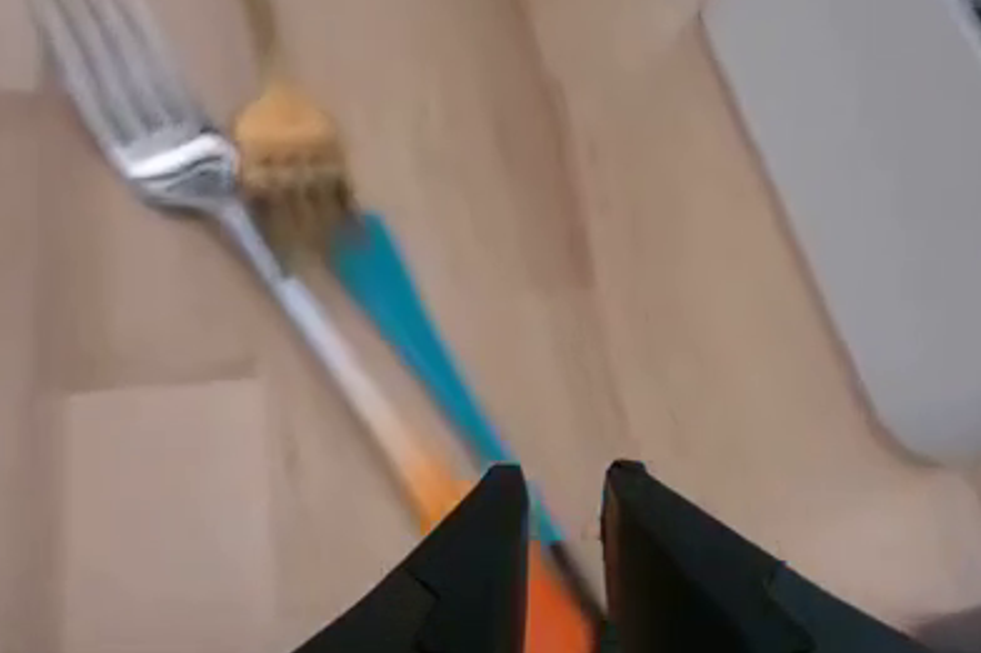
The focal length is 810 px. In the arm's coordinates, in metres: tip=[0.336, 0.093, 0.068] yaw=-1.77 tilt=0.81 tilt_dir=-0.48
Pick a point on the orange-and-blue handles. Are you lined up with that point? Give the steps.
Orange-and-blue handles: at (434, 486)
Going straight down, the gripper lands at: (436, 581)
Offset right in the image ≈ -0.002 m
Offset up in the image ≈ 0.022 m
Image right, in the arm's axes = (cos(yaw), sin(yaw)) = (cos(-1.77), sin(-1.77)) = (-0.198, -0.980)
Image up, in the arm's axes = (-sin(yaw), cos(yaw)) = (0.980, -0.198)
Move = offset right · image right + offset up · image up = -0.002 · (-0.198, -0.980) + 0.022 · (0.980, -0.198) = (0.022, -0.002) m
Target = tip + move = (0.336, 0.093) + (0.022, -0.002) = (0.358, 0.091) m
Length of the move = √(0.022² + (-0.002)²) = 0.022 m
Lined up (within 0.02 m)? 0.022 ≥ 0.02, so no
